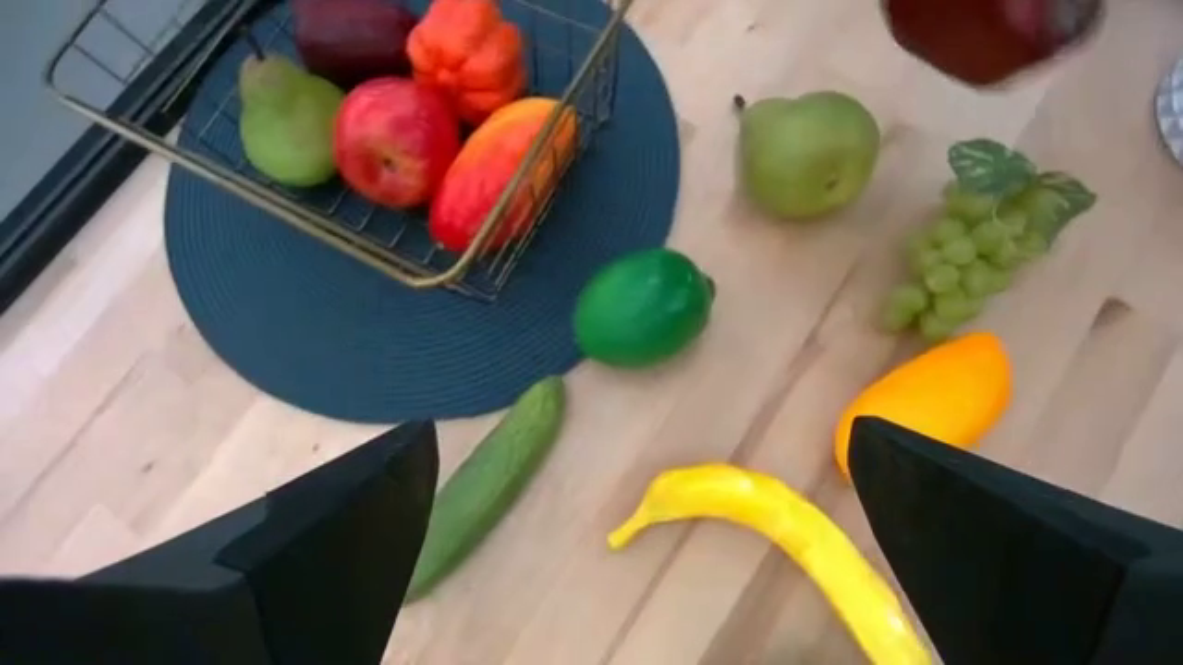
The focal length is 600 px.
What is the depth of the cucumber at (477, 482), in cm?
35.1
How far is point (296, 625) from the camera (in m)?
0.06
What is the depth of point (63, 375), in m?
0.42
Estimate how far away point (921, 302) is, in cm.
34.9
